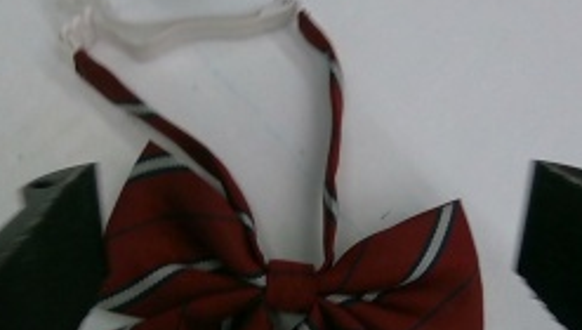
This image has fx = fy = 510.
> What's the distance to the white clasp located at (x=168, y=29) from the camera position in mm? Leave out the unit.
216
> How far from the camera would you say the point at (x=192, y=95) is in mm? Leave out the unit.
204
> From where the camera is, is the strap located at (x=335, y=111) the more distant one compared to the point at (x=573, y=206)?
yes
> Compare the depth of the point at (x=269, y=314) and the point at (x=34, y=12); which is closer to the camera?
point at (x=269, y=314)
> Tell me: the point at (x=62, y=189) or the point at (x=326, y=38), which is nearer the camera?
point at (x=62, y=189)
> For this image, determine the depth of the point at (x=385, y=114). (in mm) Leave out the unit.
210
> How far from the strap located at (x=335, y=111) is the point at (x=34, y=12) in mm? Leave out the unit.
135
